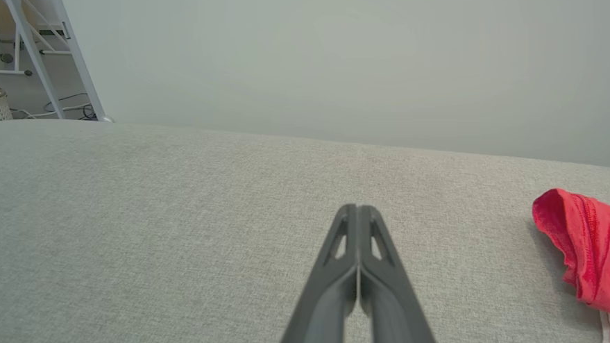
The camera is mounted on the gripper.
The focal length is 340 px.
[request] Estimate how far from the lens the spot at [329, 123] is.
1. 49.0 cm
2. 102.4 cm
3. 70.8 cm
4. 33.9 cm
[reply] 3. 70.8 cm
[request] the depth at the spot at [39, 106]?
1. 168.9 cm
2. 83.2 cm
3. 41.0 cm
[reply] 1. 168.9 cm
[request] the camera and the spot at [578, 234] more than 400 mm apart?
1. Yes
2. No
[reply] 2. No
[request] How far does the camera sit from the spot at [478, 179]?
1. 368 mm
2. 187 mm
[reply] 1. 368 mm
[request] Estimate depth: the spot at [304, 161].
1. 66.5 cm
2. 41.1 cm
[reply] 2. 41.1 cm
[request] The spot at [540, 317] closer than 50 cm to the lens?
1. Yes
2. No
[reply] 1. Yes
